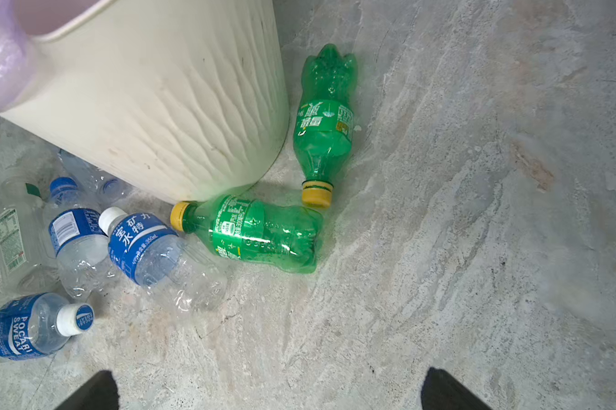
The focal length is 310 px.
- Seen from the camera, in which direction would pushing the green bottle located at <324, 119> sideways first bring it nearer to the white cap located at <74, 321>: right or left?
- Left
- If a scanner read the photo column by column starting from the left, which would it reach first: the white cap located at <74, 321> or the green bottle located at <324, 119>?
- The white cap
